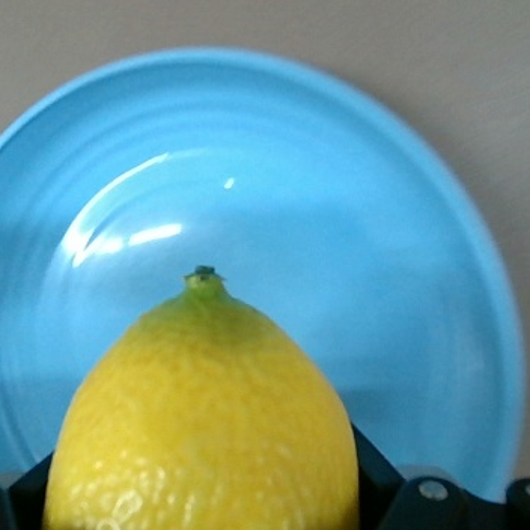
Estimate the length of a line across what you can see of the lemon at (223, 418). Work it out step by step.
Physical span: about 5.4 cm
Opposite edges: (65, 418), (348, 418)
Span in the image = 348 - 65 = 283 px
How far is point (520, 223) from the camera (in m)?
0.183
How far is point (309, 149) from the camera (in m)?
0.186
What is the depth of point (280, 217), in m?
0.194
